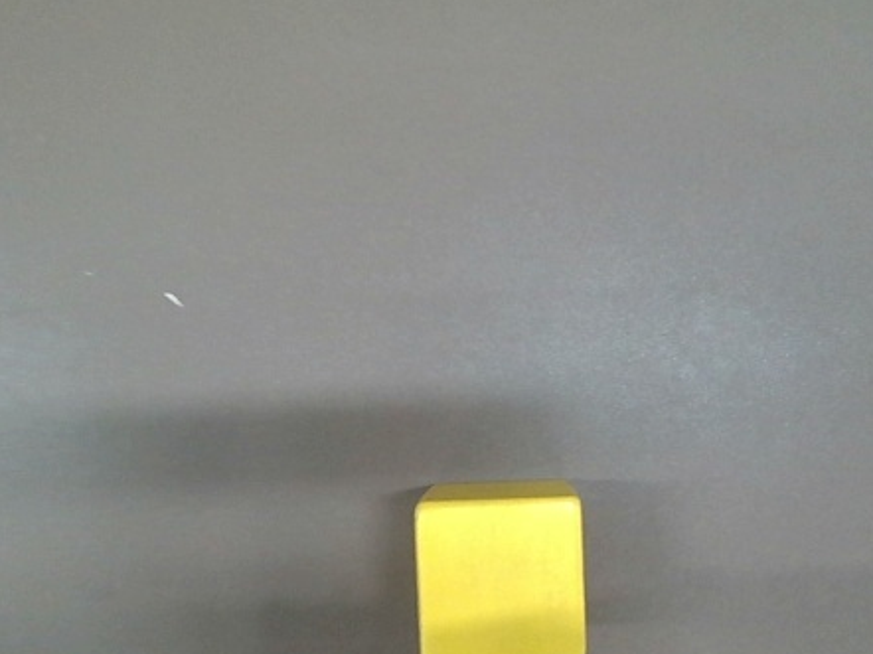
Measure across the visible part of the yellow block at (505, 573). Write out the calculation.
True span ≈ 4.9 cm
Endpoints: (417, 577), (585, 570)
Span in the image = √((585 - 417)² + (577 - 570)²) = 168 px
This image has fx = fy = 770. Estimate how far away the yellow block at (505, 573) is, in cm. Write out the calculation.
Depth = focal length · true span / span in the image = 770 · 4.9 / 168 = 22.5 cm
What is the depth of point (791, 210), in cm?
26.7
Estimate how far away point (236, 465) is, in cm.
27.2
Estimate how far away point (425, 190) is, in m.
0.267
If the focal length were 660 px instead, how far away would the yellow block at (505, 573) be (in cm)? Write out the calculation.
Depth = focal length · true span / span in the image = 660 · 4.9 / 168 = 19.3 cm
